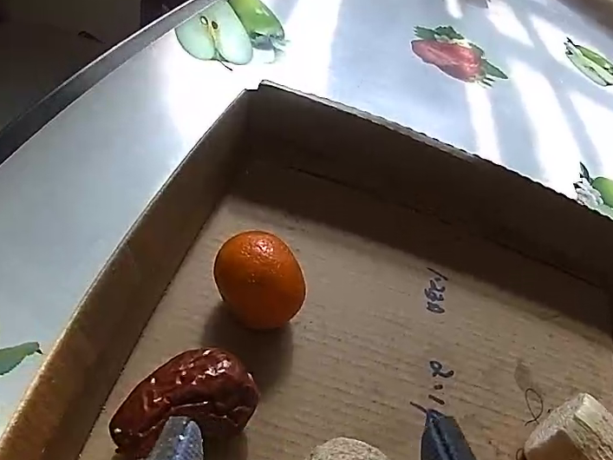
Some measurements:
will need to grip the orange at (259, 278), how wide is it
(Unit: mm) A rough figure will do.
27mm.

What's the depth of the orange at (259, 278) in this frame? (Unit: mm) A rough figure will do.
167mm.

